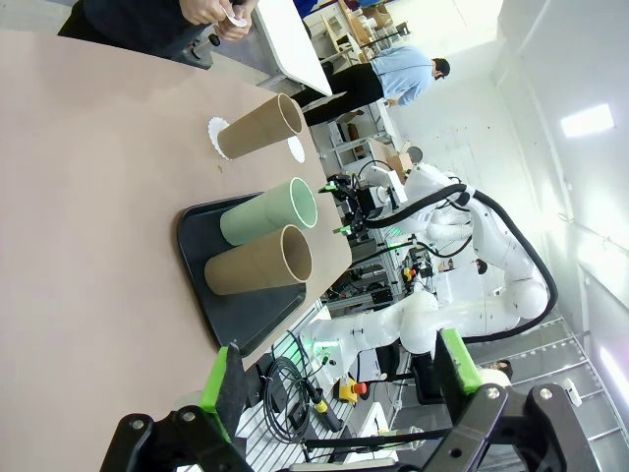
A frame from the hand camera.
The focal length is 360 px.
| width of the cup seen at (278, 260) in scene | 0.07 meters |
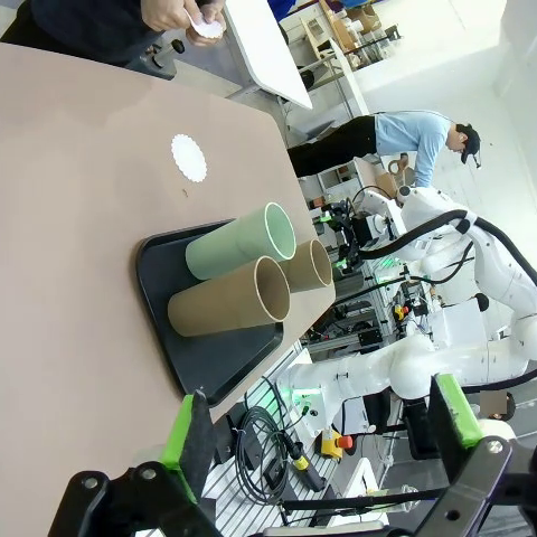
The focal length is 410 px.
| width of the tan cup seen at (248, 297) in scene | 0.07 meters |
